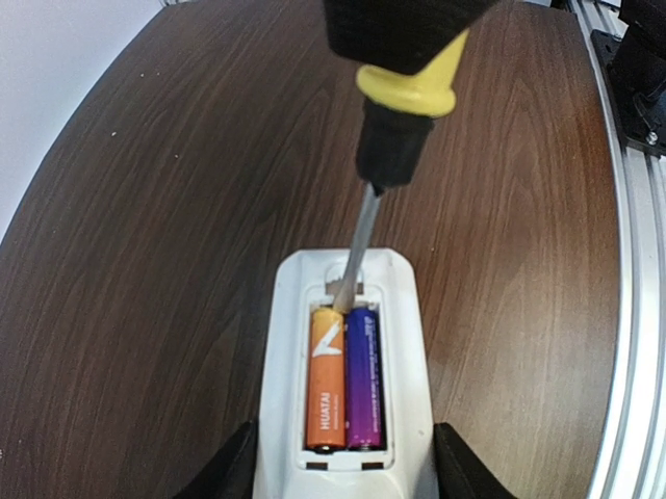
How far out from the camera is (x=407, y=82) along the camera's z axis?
54 mm

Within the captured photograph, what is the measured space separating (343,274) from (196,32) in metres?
0.510

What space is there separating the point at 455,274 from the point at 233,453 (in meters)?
0.190

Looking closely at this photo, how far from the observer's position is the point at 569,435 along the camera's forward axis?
0.176m

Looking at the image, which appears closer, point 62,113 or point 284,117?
point 284,117

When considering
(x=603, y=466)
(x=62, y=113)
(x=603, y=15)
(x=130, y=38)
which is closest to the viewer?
(x=603, y=466)

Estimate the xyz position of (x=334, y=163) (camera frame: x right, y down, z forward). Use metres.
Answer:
(-0.006, -0.078, 0.278)

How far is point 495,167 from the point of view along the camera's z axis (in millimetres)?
255

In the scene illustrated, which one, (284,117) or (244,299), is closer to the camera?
(244,299)

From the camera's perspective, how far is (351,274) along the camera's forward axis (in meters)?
0.104

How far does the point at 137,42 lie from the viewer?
1.488 ft

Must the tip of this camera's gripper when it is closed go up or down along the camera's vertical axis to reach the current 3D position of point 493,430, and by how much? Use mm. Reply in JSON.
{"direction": "down", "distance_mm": 54}

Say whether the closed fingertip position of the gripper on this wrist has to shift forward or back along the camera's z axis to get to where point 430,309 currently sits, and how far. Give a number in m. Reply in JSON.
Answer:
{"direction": "forward", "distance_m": 0.131}

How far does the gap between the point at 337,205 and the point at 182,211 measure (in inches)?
5.51

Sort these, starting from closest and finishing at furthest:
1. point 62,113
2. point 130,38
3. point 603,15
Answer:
point 603,15 < point 62,113 < point 130,38

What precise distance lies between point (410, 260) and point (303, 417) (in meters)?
0.168

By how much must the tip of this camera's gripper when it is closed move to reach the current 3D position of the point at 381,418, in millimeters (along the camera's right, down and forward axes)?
(9, -11, -7)

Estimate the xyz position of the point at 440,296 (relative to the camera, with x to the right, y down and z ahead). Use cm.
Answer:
(6.5, 2.5, 22.6)

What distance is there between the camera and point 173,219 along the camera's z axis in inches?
11.24

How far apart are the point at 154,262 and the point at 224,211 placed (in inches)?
3.02

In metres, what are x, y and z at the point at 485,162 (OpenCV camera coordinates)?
(0.114, -0.078, 0.257)

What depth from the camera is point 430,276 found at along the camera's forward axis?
23.2 cm

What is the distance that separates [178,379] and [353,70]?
1.064 ft

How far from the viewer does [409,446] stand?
0.080m

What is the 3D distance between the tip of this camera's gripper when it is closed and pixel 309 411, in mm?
17

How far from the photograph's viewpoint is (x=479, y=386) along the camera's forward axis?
200mm

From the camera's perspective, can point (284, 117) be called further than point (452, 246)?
Yes
